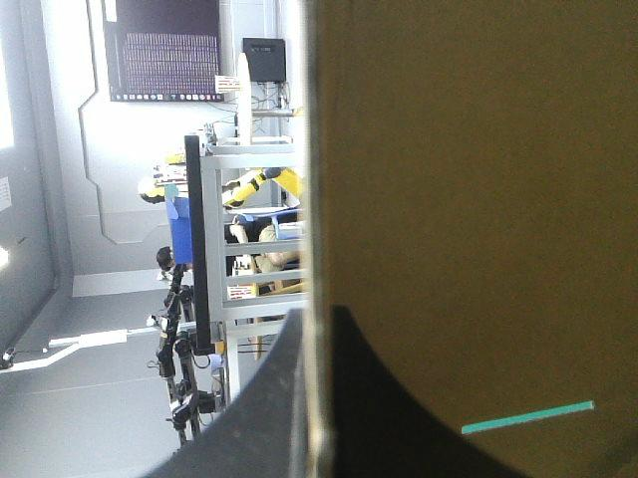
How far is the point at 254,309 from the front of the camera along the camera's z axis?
1.772 meters

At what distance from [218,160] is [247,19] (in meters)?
2.941

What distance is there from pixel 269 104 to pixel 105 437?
9.443ft

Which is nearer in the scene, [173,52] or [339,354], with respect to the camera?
[339,354]

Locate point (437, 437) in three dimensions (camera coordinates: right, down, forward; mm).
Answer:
(16, 30, 67)

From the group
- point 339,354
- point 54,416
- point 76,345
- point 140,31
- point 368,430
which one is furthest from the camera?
point 140,31

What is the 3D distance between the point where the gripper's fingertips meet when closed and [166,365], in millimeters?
1716

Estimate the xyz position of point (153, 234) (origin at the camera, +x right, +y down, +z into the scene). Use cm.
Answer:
(-138.8, 17.2, 423.6)

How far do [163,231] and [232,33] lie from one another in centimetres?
176.0

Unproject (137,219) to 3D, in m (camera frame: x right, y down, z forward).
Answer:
(-1.504, 0.043, 4.183)

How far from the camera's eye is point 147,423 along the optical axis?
2983 millimetres

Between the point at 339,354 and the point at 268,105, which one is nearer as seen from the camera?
the point at 339,354

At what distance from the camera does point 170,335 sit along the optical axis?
1.705 m

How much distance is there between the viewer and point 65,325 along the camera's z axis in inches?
153.94

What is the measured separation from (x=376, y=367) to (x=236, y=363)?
6.128ft

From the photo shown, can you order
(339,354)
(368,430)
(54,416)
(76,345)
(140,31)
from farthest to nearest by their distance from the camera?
1. (140,31)
2. (54,416)
3. (76,345)
4. (339,354)
5. (368,430)

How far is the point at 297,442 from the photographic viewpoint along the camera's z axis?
0.067 metres

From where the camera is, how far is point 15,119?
355.3cm

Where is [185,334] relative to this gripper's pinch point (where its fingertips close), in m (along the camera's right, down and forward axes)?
(-0.455, 0.390, 1.617)

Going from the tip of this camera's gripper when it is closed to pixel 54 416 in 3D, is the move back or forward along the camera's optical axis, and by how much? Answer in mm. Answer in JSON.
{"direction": "forward", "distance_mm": 2876}

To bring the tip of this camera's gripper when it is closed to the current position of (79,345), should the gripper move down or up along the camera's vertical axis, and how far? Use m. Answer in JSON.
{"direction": "down", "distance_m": 0.572}

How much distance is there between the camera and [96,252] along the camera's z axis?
13.731ft

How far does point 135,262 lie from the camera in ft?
14.068

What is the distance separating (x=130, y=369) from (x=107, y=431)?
1.670 ft

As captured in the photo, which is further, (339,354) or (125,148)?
(125,148)

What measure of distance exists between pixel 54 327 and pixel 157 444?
1.576 metres

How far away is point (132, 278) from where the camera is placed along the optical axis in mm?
4297
